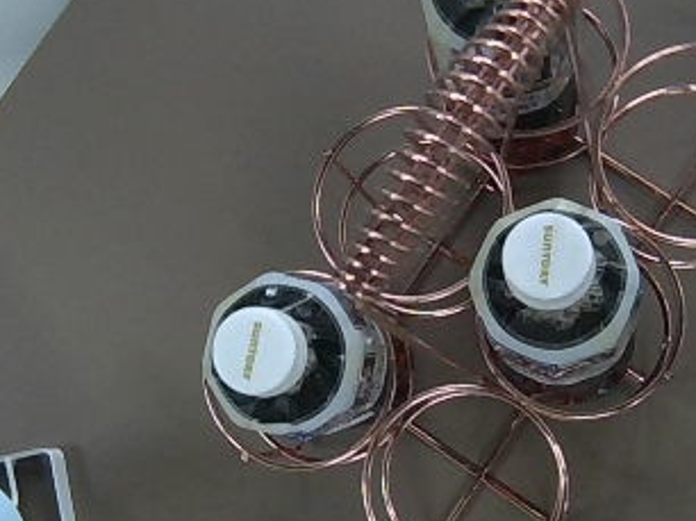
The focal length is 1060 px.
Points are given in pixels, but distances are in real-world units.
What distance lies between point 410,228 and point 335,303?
0.135 ft

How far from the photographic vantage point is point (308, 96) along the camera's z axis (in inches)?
23.53

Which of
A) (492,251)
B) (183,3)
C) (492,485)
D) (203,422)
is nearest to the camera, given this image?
(492,251)

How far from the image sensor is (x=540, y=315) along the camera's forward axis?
369 mm

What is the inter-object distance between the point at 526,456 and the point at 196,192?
0.233 m

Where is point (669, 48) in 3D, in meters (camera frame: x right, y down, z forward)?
(0.168, -0.110, 0.557)

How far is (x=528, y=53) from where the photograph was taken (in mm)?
398

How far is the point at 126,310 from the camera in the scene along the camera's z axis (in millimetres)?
596

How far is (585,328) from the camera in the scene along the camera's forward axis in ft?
1.226

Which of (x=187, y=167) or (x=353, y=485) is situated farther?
(x=187, y=167)

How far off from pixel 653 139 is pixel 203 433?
0.288 meters

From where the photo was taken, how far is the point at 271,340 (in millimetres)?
377

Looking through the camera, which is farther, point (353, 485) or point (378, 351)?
point (353, 485)

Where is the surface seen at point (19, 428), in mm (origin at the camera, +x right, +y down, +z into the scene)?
(-184, 95, 594)

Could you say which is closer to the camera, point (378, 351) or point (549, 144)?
point (378, 351)

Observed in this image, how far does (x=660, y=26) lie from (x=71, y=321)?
36.1 cm

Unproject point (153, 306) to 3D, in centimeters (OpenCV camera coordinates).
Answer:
(-10.8, 2.6, 59.3)

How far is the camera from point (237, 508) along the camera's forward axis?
565 millimetres

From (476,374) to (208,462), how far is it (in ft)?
0.505

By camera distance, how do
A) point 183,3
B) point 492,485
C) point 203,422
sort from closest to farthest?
1. point 492,485
2. point 203,422
3. point 183,3

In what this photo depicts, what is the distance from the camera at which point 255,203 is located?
1.944 ft

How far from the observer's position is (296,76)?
601 mm

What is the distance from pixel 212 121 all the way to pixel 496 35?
0.807 feet
